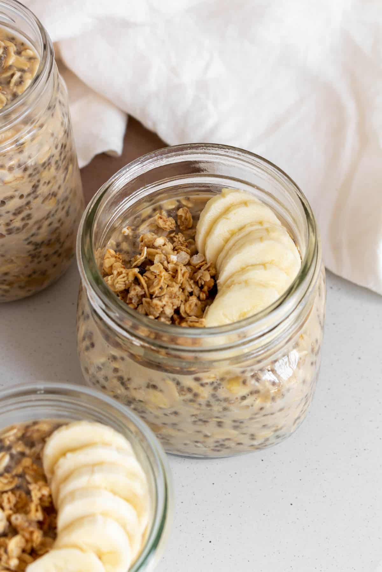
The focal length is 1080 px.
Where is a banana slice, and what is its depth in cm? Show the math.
Position in the image: (93, 460)
Edge pixels: (54, 470), (134, 456)
Span in the image = sqrt((134 - 54)^2 + (470 - 456)^2) = 81 px
Actual span ≈ 2.7 cm
Depth = focal length * actual span / span in the image = 1080 * 2.7 / 81 = 36.0 cm
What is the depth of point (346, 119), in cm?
49.8
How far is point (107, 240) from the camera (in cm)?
41.9
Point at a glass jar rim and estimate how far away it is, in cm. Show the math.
Position in the image: (171, 330)
Edge pixels: (78, 239), (319, 260)
Span in the image = sqrt((319 - 78)^2 + (260 - 239)^2) = 242 px
Actual span ≈ 8.4 cm
Depth = focal length * actual span / span in the image = 1080 * 8.4 / 242 = 37.5 cm
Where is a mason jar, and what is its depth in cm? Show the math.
Position in the image: (201, 361)
Edge pixels: (166, 148), (233, 453)
Span in the image = sqrt((233 - 166)^2 + (453 - 148)^2) = 312 px
Actual span ≈ 11.4 cm
Depth = focal length * actual span / span in the image = 1080 * 11.4 / 312 = 39.5 cm
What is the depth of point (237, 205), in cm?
40.1
